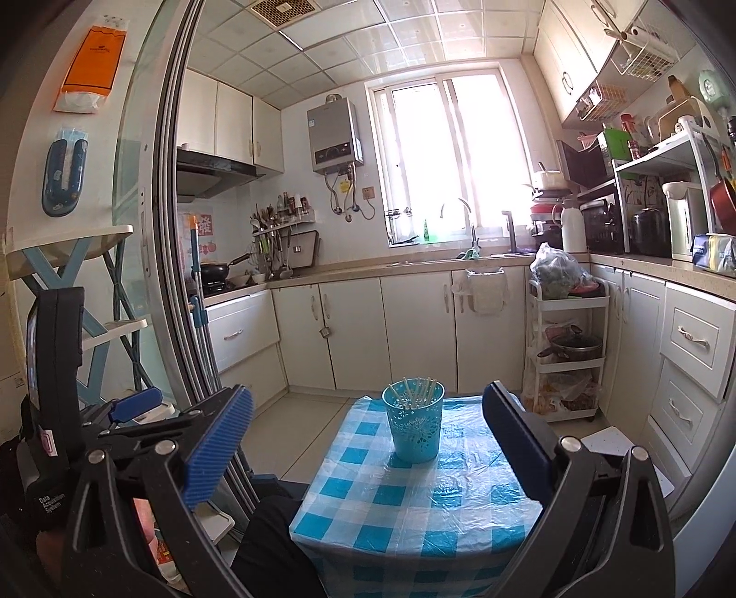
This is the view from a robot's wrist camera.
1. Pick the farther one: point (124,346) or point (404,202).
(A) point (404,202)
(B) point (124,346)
(A) point (404,202)
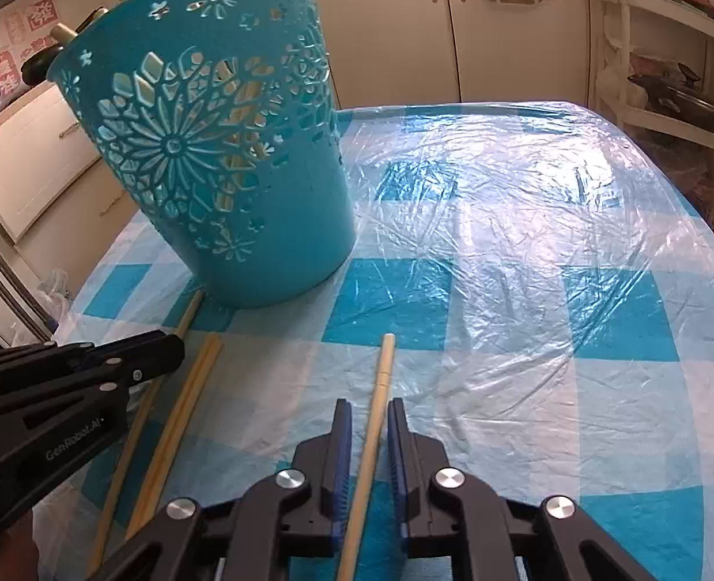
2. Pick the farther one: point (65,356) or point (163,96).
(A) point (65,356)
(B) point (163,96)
(A) point (65,356)
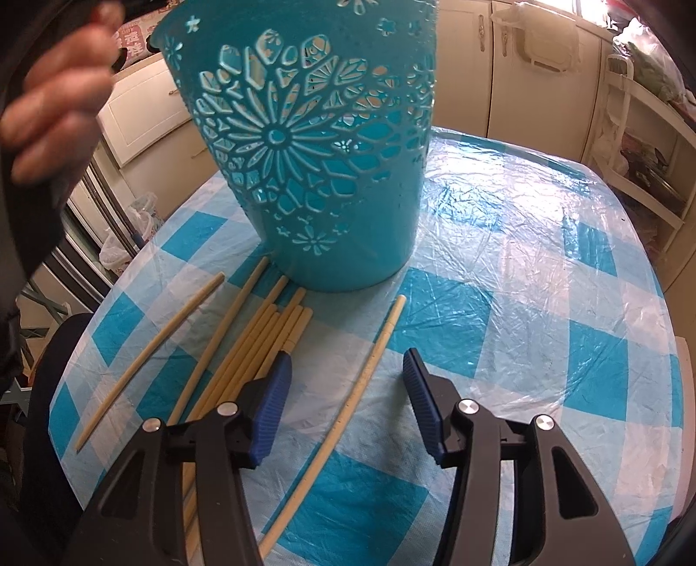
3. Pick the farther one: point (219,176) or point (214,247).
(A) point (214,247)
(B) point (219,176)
(B) point (219,176)
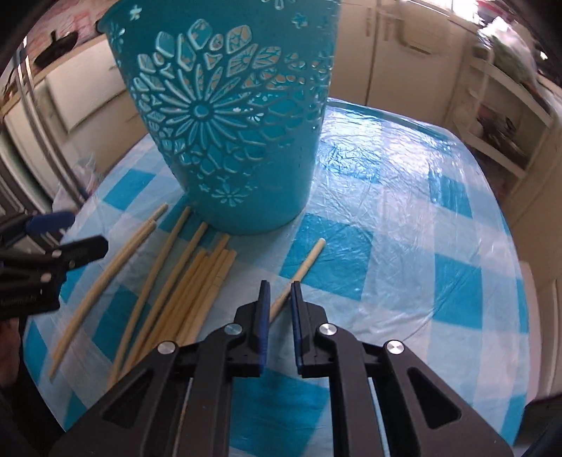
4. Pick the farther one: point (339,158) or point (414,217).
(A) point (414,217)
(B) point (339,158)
(B) point (339,158)
